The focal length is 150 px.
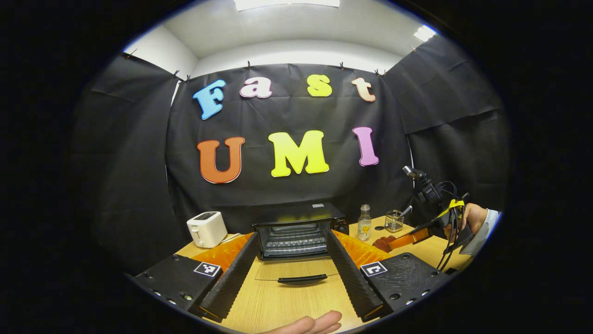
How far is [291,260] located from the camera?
1.442 feet

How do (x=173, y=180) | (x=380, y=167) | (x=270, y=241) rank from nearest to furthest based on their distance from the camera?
(x=270, y=241), (x=173, y=180), (x=380, y=167)

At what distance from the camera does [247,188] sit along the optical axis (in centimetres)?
76.0

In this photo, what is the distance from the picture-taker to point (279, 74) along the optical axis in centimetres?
85.1

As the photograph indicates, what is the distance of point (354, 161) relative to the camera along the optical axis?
81.7 centimetres

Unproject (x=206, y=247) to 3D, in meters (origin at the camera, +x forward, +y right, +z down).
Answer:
(0.473, -0.380, 0.373)

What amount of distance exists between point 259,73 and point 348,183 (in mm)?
1043

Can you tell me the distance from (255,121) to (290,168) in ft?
1.231

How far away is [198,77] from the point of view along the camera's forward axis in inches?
29.98

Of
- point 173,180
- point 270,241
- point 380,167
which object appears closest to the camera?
point 270,241

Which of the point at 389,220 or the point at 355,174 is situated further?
the point at 355,174

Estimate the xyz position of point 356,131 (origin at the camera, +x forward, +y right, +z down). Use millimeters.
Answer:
(835, 386, -279)

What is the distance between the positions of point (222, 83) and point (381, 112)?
3.833 feet

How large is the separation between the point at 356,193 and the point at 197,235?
0.857m

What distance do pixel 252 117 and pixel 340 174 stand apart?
2.095ft

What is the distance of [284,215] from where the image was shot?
0.510 meters

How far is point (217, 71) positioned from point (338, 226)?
4.566 ft

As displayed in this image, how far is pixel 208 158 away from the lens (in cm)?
74.4

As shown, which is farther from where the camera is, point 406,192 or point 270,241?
point 406,192

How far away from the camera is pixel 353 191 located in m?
0.805

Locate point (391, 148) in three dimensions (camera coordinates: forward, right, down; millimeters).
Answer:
(858, 674, -172)

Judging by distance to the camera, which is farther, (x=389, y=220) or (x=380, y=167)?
(x=380, y=167)

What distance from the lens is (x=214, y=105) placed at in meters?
0.781
